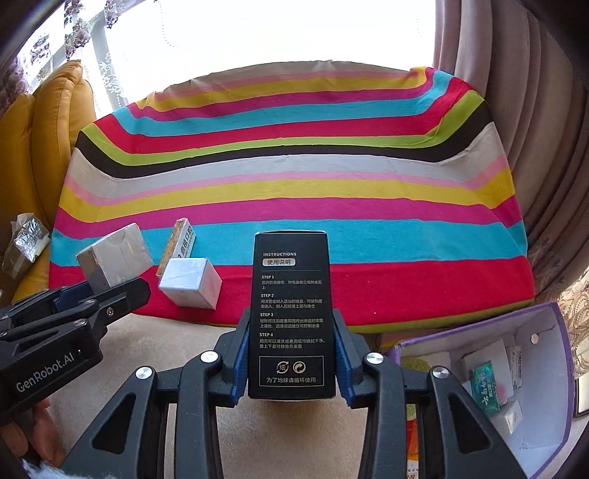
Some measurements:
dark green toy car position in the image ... dark green toy car not visible
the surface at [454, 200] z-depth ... 11 inches
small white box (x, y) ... [191, 282]
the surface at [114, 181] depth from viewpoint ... 15 inches
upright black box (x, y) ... [291, 306]
